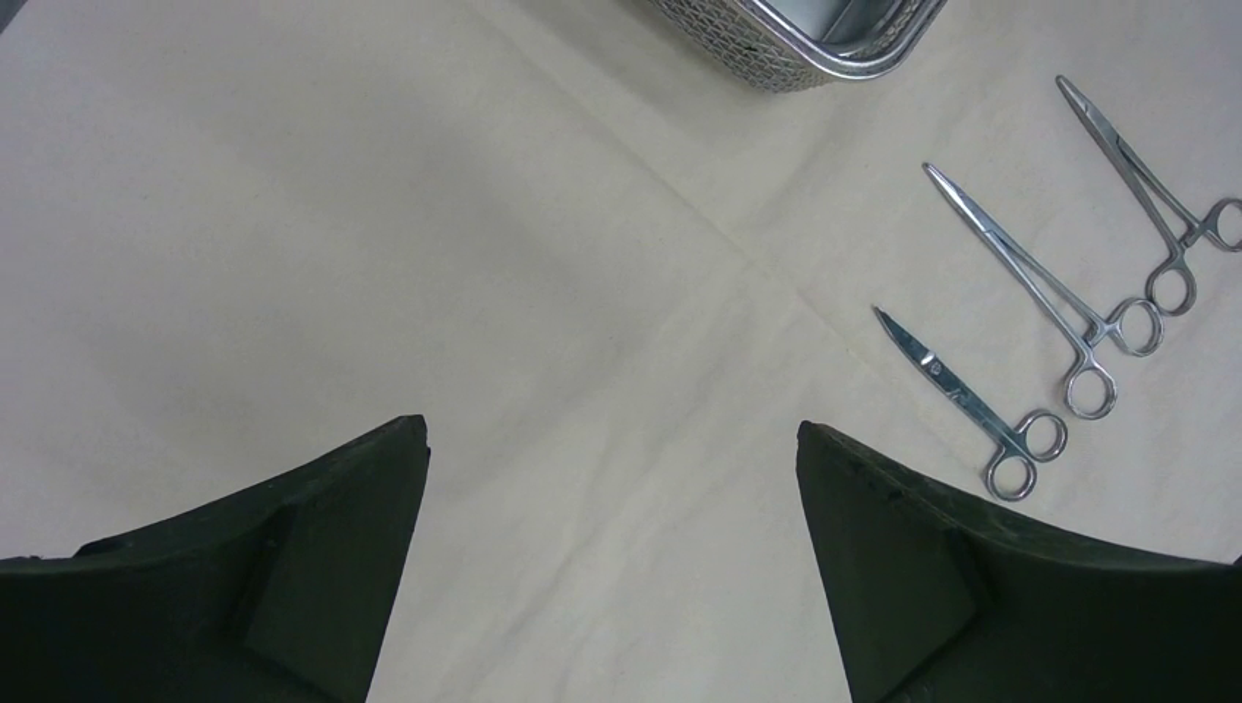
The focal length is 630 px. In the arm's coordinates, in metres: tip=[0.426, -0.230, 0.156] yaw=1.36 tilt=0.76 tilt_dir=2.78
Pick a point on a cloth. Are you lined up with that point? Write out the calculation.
Cloth: at (372, 211)
Where the gripper would land if it went straight down: (572, 358)
Error right in the image ≈ -0.081 m
Error up in the image ≈ 0.062 m
Image right, in the arm's axes = (cos(yaw), sin(yaw)) = (cos(1.36), sin(1.36)) = (0.209, 0.978)
Image up, in the arm's axes = (-sin(yaw), cos(yaw)) = (-0.978, 0.209)
Move = error right × image right + error up × image up = -0.081 × (0.209, 0.978) + 0.062 × (-0.978, 0.209) = (-0.078, -0.066) m
Goal = tip + move = (0.426, -0.230) + (-0.078, -0.066) = (0.348, -0.296) m
Length of the move = √((-0.078)² + (-0.066)²) = 0.102 m
Lined up (within 0.02 m)? 0.102 ≥ 0.02, so no
